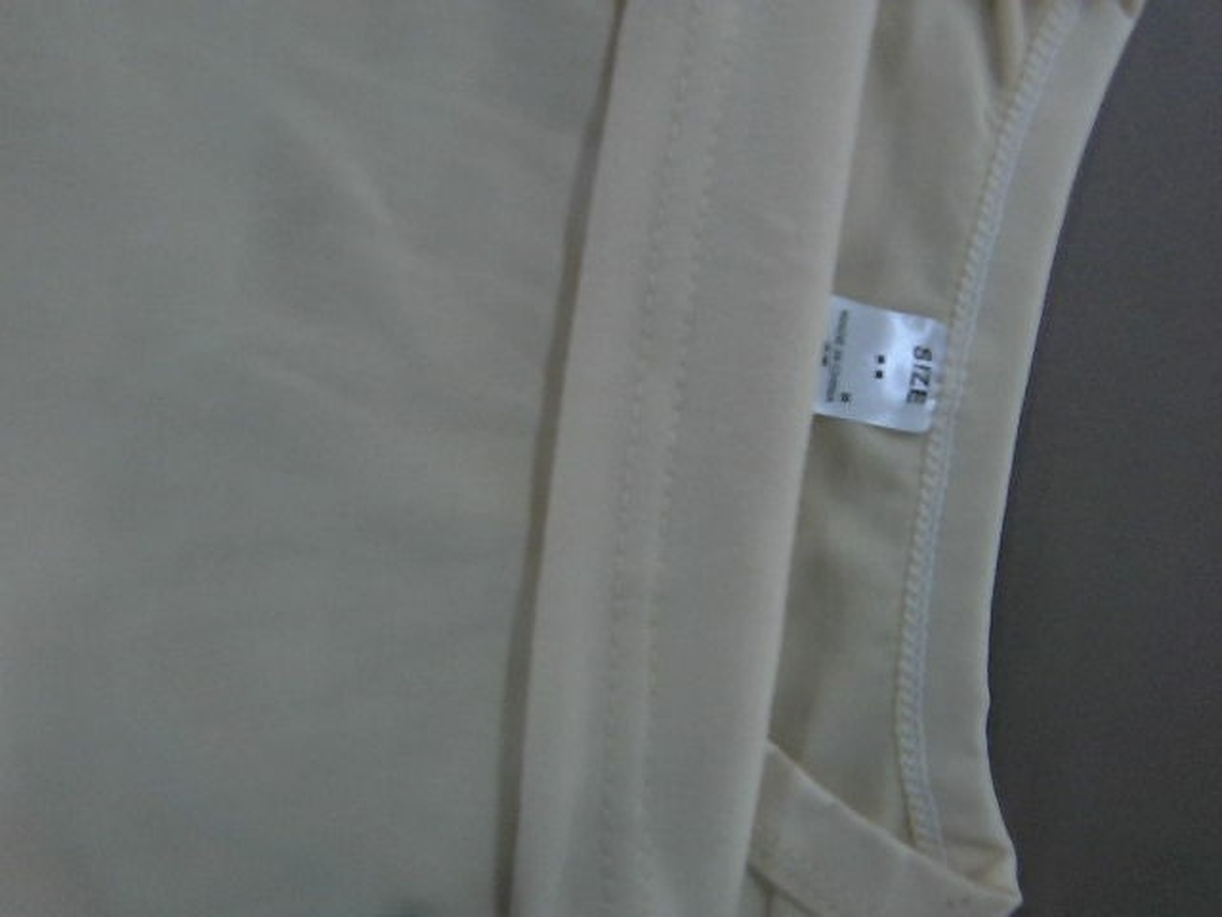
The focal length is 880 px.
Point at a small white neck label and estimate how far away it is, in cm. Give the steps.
Position in the image: (881, 362)
Edge pixels: (869, 422), (892, 312)
Size in the image = √((892 − 869)² + (422 − 312)²) = 112 px
True size ≈ 2.0 cm
Distance from the camera = focal length × true size ÷ size in the image = 880 × 2.0 ÷ 112 = 15.7 cm
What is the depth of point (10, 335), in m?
0.133
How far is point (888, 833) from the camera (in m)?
0.151
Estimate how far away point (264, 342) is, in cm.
14.0
